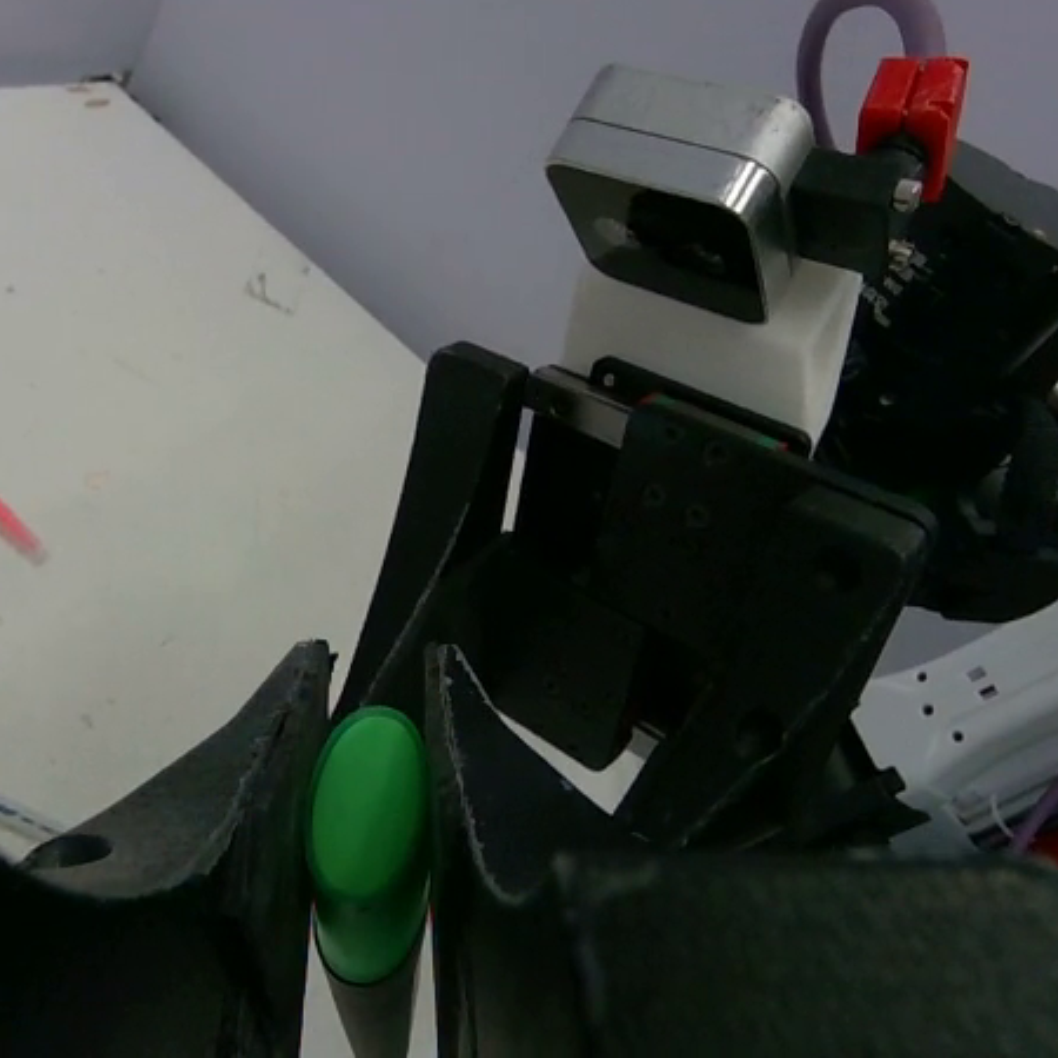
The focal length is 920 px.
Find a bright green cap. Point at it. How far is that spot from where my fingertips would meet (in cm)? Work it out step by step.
Where the fingertips would meet: at (389, 652), depth ≈ 14.8 cm
Bright green cap: at (370, 788), depth ≈ 11.3 cm
Ahead = object depth - fingertip depth = 11.3 - 14.8 = -3.5 cm
Right of the fingertips ≈ 0.0 cm
Down from the fingertips ≈ 1.1 cm
Straight-line distance = √(ahead² + right² + down²) = √((-3.5)² + 0.0² + 1.1²) = 3.7 cm
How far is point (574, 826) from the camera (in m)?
0.078
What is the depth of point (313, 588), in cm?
55.6
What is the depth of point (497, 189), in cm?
77.0
